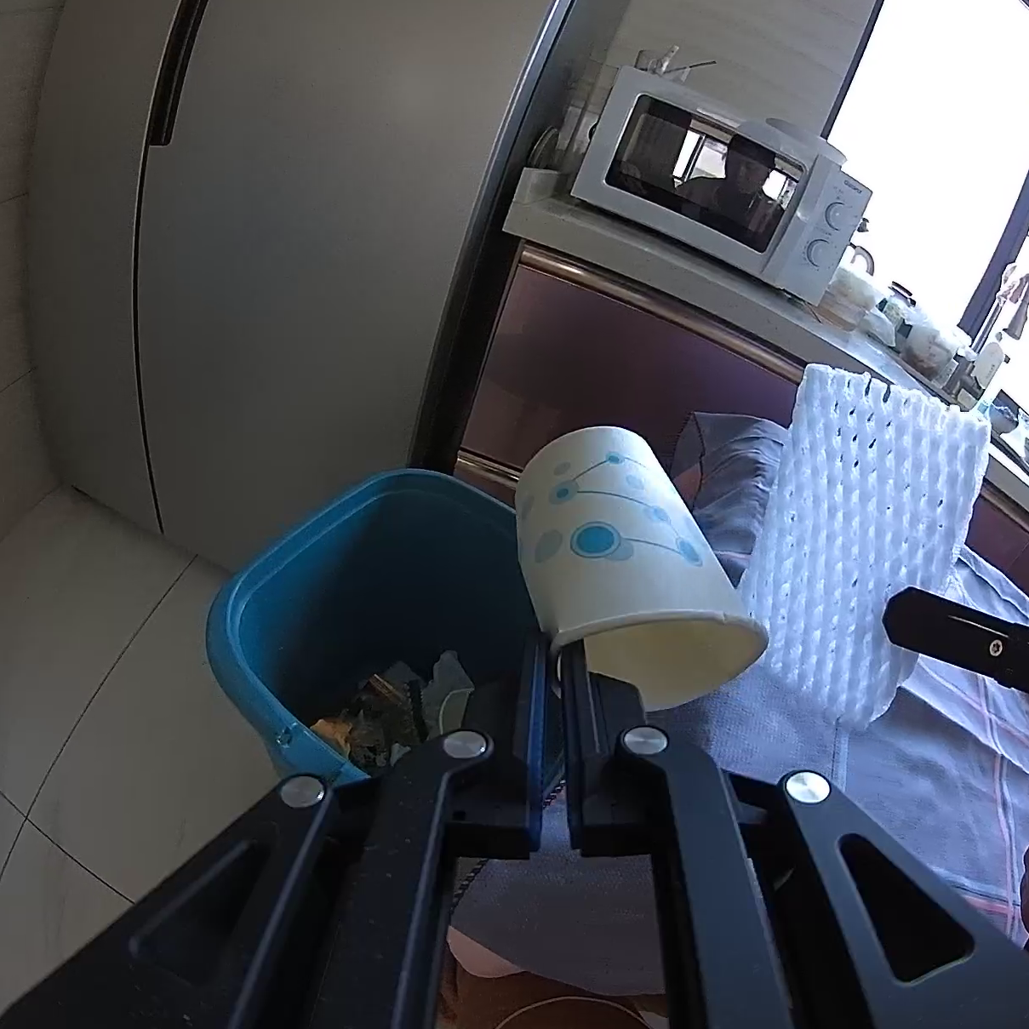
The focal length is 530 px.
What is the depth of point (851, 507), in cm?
15.8
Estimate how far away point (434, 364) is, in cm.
61.8
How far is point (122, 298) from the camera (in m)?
0.58
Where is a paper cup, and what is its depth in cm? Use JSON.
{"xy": [624, 573], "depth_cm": 12.6}
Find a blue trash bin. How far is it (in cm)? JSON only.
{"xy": [340, 585], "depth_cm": 32.5}
